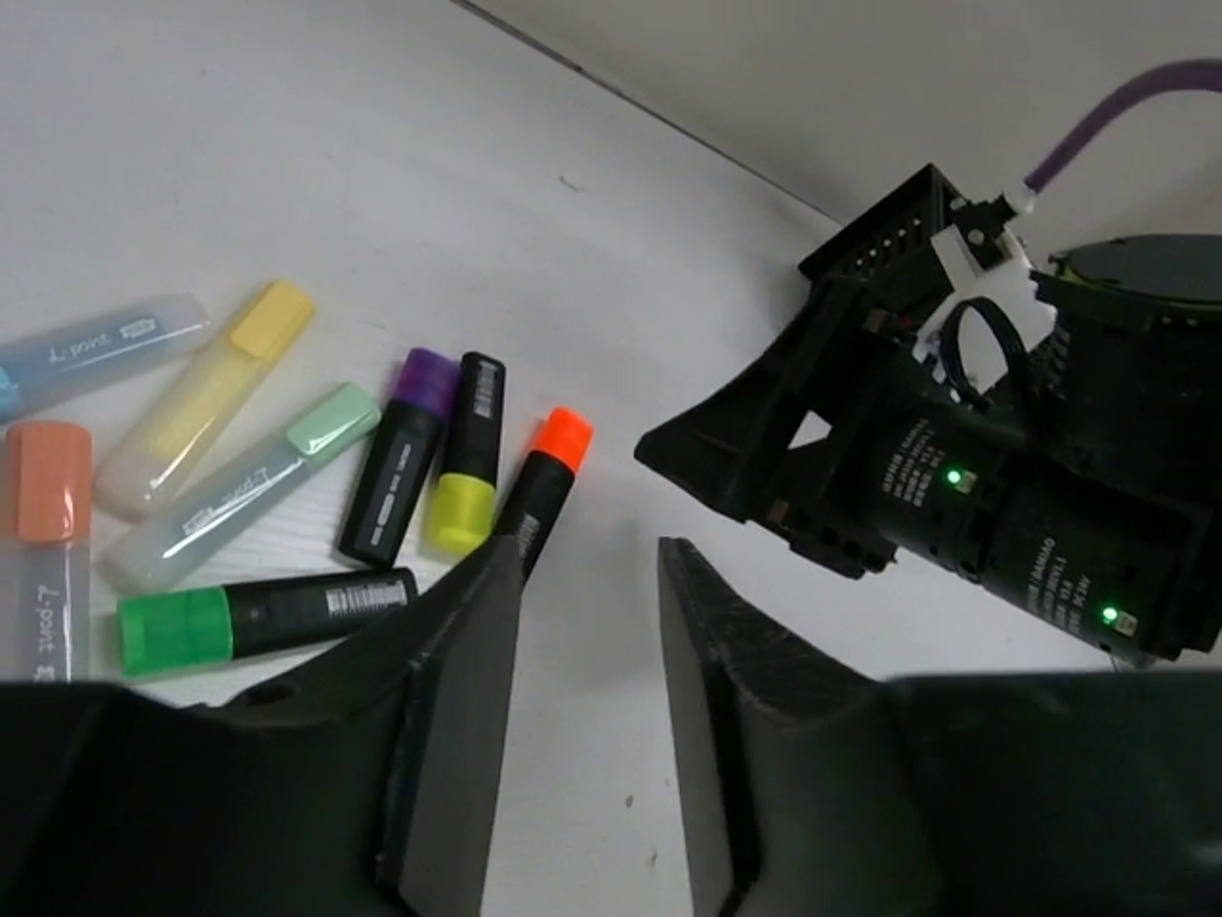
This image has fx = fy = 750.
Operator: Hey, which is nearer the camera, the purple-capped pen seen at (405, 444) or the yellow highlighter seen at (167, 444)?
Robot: The yellow highlighter
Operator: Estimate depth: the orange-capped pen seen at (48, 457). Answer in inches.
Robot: 9.6 inches
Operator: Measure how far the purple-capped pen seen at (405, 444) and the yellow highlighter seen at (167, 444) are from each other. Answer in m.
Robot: 0.091 meters
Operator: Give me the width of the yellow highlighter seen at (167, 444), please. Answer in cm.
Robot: 2.4 centimeters
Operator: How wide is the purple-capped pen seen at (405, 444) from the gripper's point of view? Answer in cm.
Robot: 2.6 centimeters
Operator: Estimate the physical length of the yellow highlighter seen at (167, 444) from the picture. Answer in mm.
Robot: 117 millimeters
